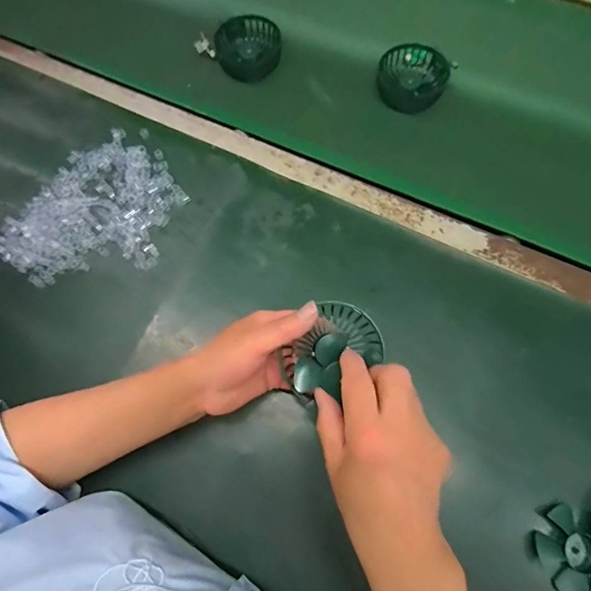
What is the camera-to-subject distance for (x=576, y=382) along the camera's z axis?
1.271 feet

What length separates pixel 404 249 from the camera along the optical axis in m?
0.44

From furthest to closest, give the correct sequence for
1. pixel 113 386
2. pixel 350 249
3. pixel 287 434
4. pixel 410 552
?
pixel 350 249
pixel 287 434
pixel 113 386
pixel 410 552

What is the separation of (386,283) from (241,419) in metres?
0.21

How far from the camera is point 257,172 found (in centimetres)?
47.9

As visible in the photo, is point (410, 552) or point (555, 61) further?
point (555, 61)

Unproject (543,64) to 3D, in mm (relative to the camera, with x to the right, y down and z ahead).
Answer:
(333, -311, 531)

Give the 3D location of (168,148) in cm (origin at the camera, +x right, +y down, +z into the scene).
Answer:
(-15.8, -18.2, 49.0)

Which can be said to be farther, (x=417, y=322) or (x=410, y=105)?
(x=410, y=105)

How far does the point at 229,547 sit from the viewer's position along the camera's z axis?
13.69 inches

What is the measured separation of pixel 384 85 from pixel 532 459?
0.47 metres

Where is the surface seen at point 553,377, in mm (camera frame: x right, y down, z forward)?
(256, 82, 392)

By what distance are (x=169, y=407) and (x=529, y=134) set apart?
574 millimetres

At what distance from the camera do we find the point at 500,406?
397mm

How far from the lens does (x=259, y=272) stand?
443 mm

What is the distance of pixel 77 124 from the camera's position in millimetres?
500

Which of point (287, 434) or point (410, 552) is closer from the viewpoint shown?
point (410, 552)

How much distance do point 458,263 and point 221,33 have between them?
43.9cm

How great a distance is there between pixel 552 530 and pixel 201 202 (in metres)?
0.48

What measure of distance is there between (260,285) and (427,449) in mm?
248

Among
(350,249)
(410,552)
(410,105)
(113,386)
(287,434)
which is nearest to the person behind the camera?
(410,552)

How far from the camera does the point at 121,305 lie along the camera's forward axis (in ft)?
1.45

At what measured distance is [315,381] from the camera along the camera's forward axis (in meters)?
0.32
